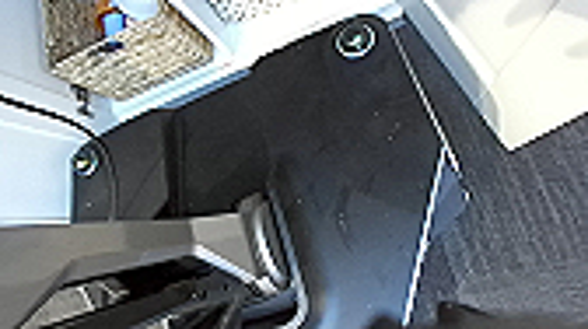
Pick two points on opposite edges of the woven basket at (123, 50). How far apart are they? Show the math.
Physical size ≈ 36.7 cm
Edges: (47, 50), (211, 50)
Size in the image = 211 - 47 = 164 px
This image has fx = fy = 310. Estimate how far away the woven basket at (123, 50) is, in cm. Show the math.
Distance = focal length · physical size / size in the image = 310 · 36.7 / 164 = 69.4 cm
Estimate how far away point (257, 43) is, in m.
0.748
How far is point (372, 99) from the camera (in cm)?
43.6
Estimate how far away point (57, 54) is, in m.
0.692
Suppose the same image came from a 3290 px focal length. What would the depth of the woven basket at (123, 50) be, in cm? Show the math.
Distance = focal length · physical size / size in the image = 3290 · 36.7 / 164 = 736.2 cm
